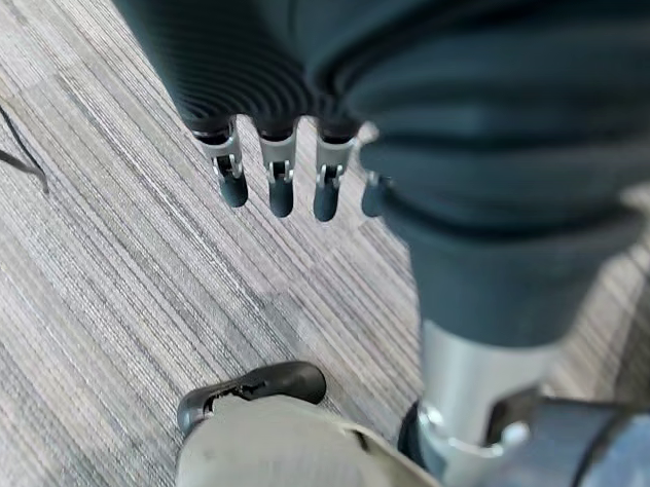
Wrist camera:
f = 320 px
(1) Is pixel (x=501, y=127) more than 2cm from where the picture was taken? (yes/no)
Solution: yes
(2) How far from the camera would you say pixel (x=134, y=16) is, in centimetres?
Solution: roughly 6.2cm
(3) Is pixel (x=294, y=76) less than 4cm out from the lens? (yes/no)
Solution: no
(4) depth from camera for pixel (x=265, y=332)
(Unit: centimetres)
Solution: roughly 40.7cm
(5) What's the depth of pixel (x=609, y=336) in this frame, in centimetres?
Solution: roughly 47.6cm
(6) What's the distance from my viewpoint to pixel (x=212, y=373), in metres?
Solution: roughly 0.386m
